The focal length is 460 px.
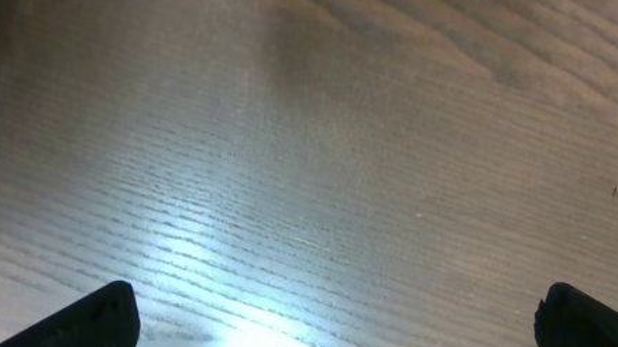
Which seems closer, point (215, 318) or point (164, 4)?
point (164, 4)

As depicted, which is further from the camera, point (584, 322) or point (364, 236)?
point (364, 236)

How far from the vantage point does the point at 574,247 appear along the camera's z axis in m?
0.262

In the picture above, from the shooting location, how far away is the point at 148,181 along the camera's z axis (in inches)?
9.60

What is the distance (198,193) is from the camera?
246mm

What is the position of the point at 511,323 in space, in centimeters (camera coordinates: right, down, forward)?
(12.0, 8.9, 26.9)

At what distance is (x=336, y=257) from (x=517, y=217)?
0.106 m

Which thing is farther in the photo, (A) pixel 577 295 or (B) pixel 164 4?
(B) pixel 164 4

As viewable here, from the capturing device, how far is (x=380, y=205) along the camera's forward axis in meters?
0.252

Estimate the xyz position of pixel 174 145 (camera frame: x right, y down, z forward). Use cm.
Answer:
(-7.0, -1.5, 24.1)

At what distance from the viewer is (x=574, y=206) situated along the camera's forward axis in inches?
10.15

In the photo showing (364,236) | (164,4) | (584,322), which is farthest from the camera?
(364,236)

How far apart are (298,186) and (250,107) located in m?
0.049

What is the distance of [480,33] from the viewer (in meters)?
0.238

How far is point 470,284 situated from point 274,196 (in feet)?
0.406

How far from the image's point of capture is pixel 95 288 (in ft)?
0.830

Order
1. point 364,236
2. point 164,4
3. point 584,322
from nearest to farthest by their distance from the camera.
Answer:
1. point 584,322
2. point 164,4
3. point 364,236

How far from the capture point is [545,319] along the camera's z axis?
92 millimetres

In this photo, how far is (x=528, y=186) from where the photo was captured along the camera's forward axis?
25.4 centimetres

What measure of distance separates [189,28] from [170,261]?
123 mm

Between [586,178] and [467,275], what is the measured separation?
0.291 ft

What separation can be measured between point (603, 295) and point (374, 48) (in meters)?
0.202

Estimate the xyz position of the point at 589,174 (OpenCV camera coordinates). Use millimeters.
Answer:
(161, 0, 255)
